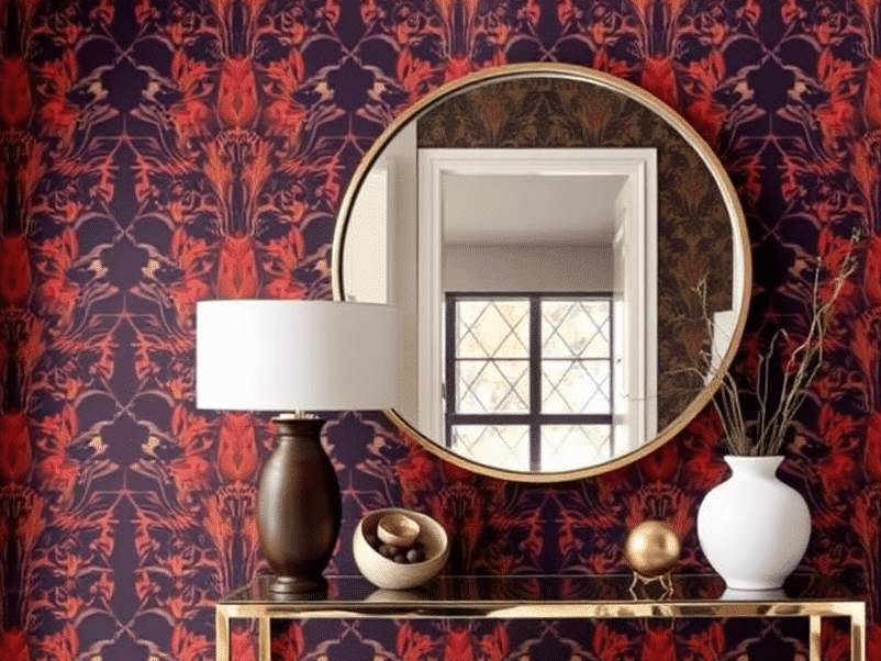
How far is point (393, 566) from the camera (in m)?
3.291
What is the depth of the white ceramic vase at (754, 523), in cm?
326.0
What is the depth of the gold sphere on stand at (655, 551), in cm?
331.4
